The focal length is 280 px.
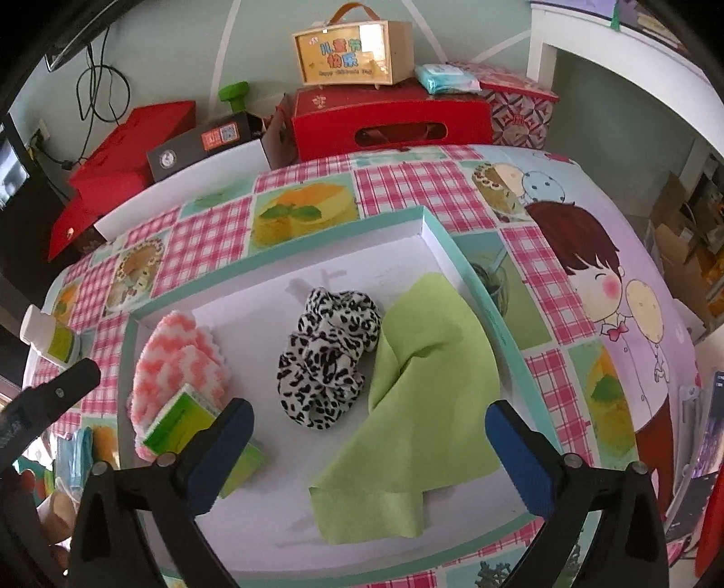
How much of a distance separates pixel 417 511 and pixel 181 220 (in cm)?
40.2

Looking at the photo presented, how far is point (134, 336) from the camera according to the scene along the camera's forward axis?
0.637 feet

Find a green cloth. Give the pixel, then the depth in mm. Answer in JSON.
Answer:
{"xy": [425, 398], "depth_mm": 153}

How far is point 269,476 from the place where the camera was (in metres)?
0.15

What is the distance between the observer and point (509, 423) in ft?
0.28

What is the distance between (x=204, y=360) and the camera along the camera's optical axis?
16.4cm

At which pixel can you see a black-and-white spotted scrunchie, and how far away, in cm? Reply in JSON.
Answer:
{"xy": [328, 358], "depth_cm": 15.1}

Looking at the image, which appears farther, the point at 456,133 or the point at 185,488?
the point at 456,133

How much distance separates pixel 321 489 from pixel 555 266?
0.25 m

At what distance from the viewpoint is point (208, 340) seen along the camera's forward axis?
19.0 cm

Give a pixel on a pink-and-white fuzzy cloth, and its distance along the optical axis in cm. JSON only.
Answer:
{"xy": [181, 358], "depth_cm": 15.5}

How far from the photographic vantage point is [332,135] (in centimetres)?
35.7

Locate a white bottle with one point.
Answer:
[50, 337]

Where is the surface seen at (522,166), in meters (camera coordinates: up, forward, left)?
(0.196, 0.278, -0.200)

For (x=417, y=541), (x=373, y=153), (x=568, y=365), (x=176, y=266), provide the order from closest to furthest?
(x=417, y=541) → (x=568, y=365) → (x=176, y=266) → (x=373, y=153)

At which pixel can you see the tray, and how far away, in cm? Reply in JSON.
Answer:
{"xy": [290, 263], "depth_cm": 21.9}

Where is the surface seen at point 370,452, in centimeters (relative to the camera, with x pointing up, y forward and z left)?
(-7.4, 14.2, -0.2)

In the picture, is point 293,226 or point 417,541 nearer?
point 417,541

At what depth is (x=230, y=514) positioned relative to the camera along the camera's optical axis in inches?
5.40

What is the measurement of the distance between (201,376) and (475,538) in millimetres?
202

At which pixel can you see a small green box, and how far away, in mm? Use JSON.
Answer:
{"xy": [181, 423], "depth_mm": 117}

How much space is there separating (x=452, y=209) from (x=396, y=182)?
0.229 ft

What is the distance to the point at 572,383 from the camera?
0.16 metres
